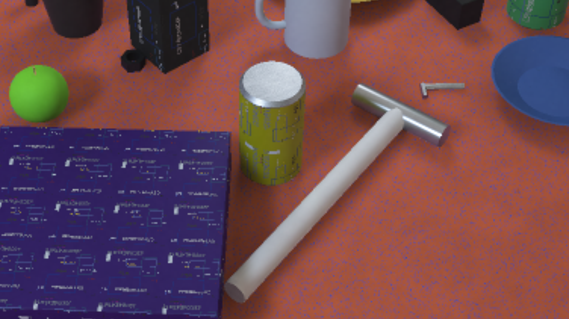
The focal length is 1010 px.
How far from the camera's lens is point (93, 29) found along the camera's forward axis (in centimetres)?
120.8

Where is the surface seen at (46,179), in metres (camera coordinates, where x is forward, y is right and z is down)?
(0.979, -0.234, 0.020)

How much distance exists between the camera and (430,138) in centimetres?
108.7

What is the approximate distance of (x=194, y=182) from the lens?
982 millimetres

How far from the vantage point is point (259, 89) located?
3.202 ft

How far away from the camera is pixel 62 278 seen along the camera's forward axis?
900 millimetres

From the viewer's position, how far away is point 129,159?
39.37 inches

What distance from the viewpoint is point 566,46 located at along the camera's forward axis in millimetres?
1189

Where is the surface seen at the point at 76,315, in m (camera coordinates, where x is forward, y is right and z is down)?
(0.884, -0.183, 0.137)

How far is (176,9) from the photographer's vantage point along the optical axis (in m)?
1.113

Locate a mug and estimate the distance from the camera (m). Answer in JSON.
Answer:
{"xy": [314, 8], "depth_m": 1.136}
